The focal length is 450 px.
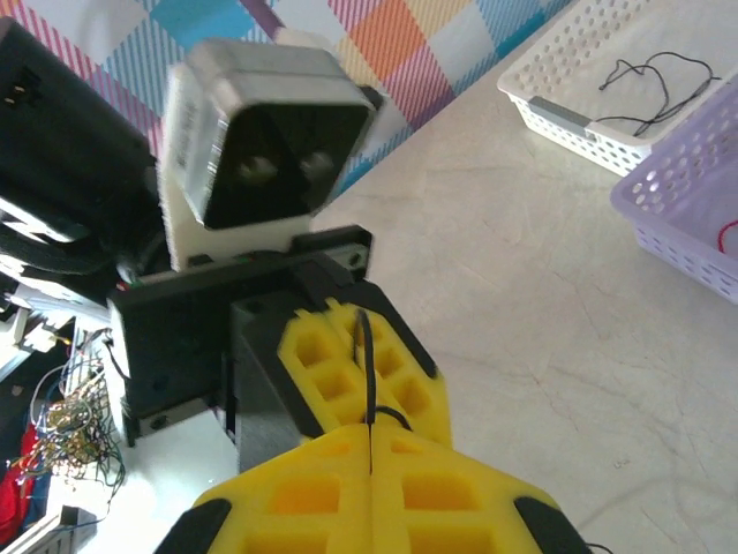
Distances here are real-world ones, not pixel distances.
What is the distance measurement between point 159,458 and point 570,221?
0.631 meters

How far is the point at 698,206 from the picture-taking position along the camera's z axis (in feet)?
1.321

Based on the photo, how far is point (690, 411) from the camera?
1.107 feet

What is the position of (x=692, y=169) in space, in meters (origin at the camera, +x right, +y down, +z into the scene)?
(0.284, -0.095, 0.388)

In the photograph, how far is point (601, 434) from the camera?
363mm

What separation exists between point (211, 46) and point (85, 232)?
0.357 feet

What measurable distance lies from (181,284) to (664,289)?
40.6 centimetres

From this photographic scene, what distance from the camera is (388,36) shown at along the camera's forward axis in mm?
635

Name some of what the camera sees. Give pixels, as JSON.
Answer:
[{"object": "cable", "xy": [367, 352]}]

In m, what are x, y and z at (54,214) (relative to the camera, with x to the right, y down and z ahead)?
(-0.112, -0.023, 0.163)

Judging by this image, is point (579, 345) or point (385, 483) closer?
point (385, 483)

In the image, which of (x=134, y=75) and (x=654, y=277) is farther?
(x=134, y=75)

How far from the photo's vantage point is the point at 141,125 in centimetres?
59.7

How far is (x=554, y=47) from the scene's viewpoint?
51.4 centimetres

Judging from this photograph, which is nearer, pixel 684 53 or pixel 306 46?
pixel 306 46

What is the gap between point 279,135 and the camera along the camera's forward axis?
0.110m

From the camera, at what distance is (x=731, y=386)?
13.03 inches

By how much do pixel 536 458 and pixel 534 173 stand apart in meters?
0.315
